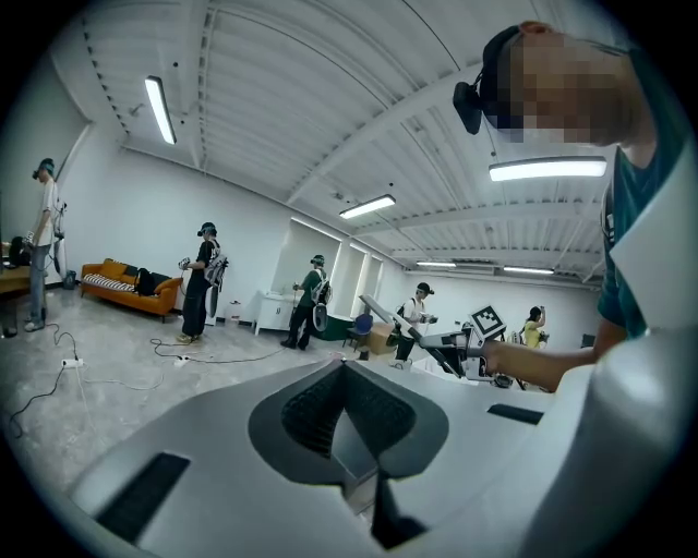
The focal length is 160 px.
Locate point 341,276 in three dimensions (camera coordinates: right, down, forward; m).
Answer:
(-0.145, -0.053, 4.515)

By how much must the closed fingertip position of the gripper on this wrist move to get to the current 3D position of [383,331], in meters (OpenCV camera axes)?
(0.803, 1.155, 3.434)

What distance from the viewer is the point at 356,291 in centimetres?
489.0

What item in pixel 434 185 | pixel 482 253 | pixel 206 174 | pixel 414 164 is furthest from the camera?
pixel 482 253

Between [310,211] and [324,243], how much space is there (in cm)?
91.2

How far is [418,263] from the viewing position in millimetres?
4654

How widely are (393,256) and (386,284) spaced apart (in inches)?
36.68

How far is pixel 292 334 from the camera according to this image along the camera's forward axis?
2.657 meters

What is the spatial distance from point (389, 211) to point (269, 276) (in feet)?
8.889

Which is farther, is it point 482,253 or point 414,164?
point 482,253

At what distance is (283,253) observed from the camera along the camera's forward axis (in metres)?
3.406

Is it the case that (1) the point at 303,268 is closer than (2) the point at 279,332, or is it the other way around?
(2) the point at 279,332

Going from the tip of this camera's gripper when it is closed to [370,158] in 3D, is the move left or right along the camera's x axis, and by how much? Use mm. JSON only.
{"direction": "right", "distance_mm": 279}

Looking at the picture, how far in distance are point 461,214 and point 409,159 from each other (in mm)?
1266

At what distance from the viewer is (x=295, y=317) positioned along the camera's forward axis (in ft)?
8.857

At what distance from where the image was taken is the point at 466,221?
7.082 ft

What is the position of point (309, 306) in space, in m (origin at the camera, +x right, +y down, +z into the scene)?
(-0.629, 0.476, 2.664)

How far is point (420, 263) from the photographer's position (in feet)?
15.090

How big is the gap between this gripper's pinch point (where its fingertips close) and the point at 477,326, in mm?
316

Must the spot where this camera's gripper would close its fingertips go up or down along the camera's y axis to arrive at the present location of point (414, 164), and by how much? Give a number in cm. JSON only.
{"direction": "up", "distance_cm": 142.4}

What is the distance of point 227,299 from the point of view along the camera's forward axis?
105.82 inches

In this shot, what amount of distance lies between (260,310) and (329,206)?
2.472 metres

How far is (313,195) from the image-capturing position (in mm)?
2985

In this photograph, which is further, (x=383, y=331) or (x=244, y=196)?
(x=383, y=331)

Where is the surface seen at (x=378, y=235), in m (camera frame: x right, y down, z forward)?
(0.847, -1.129, 4.260)

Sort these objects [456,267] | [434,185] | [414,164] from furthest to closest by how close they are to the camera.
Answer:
[456,267] → [434,185] → [414,164]

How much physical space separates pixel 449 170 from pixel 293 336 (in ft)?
10.851
